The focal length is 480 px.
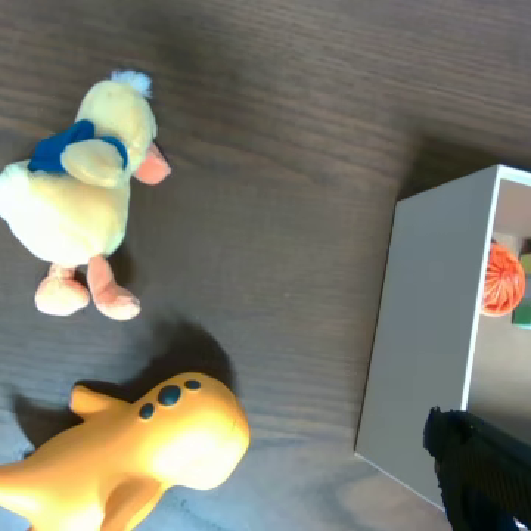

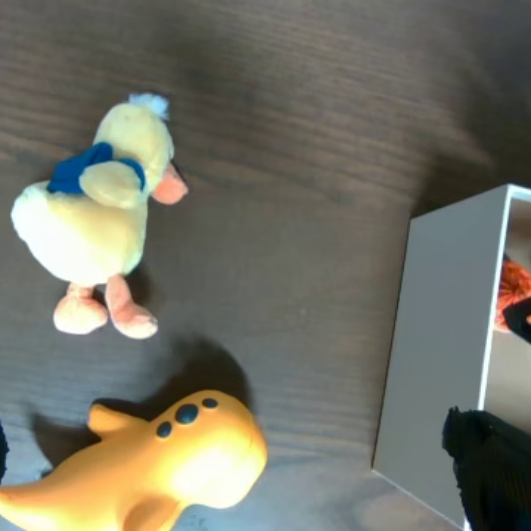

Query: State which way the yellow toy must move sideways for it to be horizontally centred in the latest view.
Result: Right
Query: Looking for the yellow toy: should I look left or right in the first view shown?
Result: Left
